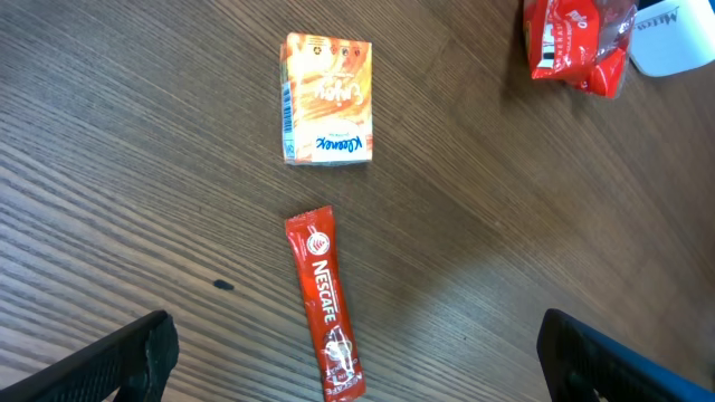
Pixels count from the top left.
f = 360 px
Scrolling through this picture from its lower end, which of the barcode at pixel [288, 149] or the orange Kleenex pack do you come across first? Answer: the barcode
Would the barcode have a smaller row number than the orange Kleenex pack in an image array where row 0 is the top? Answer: no
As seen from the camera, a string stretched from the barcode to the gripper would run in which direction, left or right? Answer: right
